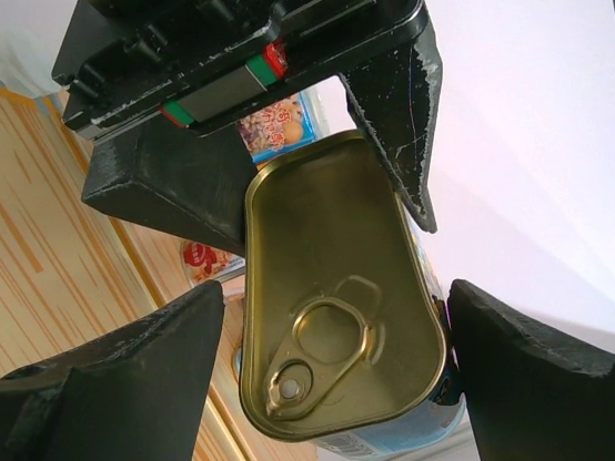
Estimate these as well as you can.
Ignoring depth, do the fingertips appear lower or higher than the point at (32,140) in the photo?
Lower

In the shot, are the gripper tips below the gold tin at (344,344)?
No

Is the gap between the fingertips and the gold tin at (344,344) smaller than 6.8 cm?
Yes

